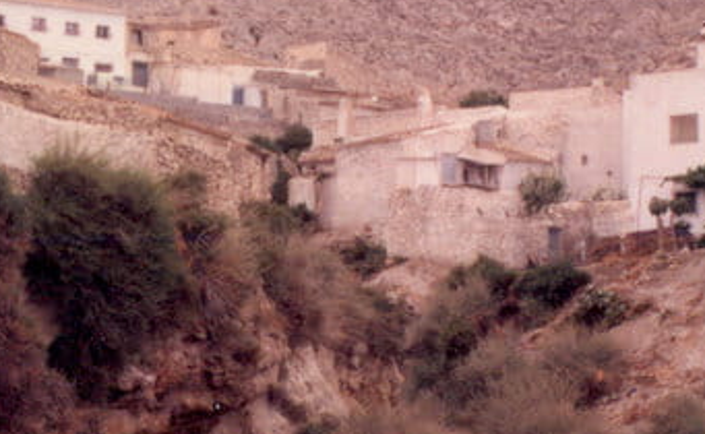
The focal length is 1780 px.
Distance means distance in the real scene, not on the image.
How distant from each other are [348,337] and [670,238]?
51.0 feet

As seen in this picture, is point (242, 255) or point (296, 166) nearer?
point (242, 255)

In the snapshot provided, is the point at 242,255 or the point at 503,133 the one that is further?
the point at 503,133

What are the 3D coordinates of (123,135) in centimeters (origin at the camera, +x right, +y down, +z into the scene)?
(-295, -105, 2277)

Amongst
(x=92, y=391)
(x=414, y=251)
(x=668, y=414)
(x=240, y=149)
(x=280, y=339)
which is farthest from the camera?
(x=414, y=251)

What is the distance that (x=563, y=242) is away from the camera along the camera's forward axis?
41.8 m

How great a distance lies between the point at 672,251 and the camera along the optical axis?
3907 cm

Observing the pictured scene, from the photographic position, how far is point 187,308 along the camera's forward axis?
810 inches

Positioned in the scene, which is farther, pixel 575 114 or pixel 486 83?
pixel 486 83

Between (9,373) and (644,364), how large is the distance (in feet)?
64.5

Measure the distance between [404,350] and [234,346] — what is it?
12.0 m

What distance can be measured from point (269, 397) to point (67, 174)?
15.6 ft

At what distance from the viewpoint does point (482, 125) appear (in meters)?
47.4

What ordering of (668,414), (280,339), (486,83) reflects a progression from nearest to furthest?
(280,339) → (668,414) → (486,83)

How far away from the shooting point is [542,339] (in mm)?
36422

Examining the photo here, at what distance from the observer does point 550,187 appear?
140 feet

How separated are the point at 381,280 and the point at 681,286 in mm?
6968

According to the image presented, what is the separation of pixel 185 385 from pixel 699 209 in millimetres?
21613

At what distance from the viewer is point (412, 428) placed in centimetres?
2428

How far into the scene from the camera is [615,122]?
4622 cm

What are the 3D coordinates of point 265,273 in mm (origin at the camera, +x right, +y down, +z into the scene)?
(-1148, 752, 23524)

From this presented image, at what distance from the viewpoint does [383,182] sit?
43278mm

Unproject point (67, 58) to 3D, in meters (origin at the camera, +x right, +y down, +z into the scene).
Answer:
(-9.25, -5.14, 57.18)
